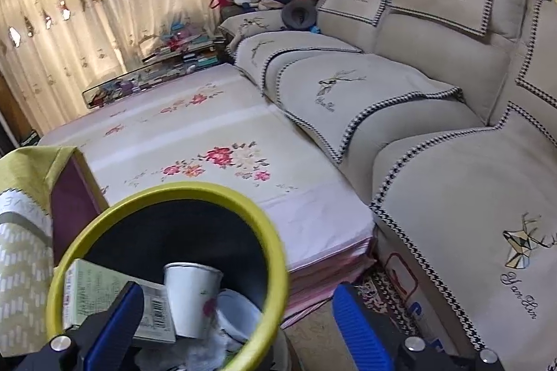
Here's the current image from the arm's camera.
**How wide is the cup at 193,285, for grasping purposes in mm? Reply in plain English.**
Around 56 millimetres across.

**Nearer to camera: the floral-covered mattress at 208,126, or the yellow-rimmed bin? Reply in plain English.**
The yellow-rimmed bin, by the look of it.

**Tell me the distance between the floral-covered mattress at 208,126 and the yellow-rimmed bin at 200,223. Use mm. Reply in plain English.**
Estimated: 1161 millimetres.

